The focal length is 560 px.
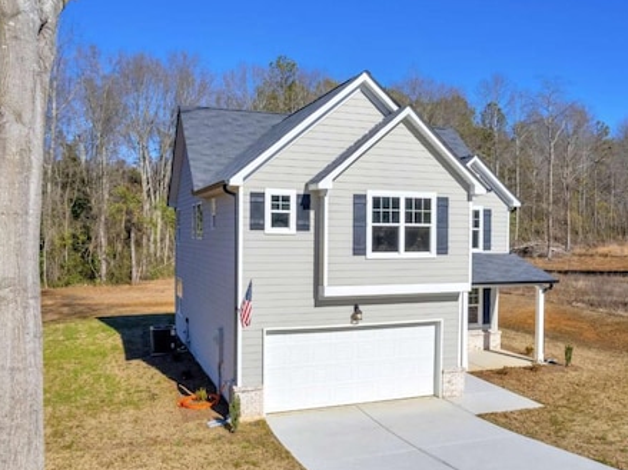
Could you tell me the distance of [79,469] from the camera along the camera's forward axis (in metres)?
8.65

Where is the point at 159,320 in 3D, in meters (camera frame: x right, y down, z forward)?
(-5.57, 3.11, 20.56)

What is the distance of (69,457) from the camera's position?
9142mm

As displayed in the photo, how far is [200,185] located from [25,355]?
7100 millimetres

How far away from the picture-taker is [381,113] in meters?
12.1

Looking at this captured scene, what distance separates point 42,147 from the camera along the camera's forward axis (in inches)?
258

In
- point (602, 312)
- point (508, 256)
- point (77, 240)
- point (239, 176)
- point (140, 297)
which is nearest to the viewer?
point (239, 176)

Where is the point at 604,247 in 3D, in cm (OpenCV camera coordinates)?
(2491, 110, 4622)

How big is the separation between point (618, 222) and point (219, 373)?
171ft

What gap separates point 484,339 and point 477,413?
640cm

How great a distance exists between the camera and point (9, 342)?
6102 millimetres

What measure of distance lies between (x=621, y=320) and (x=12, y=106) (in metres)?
21.3

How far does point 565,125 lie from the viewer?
151 ft

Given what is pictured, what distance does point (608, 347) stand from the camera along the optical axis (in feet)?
56.4

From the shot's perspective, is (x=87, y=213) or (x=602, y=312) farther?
(x=87, y=213)

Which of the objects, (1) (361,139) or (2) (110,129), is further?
(2) (110,129)

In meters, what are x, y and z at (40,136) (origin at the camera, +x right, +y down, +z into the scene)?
(-3.03, -1.10, 6.41)

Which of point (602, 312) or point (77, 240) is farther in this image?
point (77, 240)

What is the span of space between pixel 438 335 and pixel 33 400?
842 cm

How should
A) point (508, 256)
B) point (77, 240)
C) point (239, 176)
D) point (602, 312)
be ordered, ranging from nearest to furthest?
1. point (239, 176)
2. point (508, 256)
3. point (602, 312)
4. point (77, 240)

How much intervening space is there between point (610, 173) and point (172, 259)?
142 ft

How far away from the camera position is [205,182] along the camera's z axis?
42.1 ft

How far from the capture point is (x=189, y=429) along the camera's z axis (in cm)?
1043
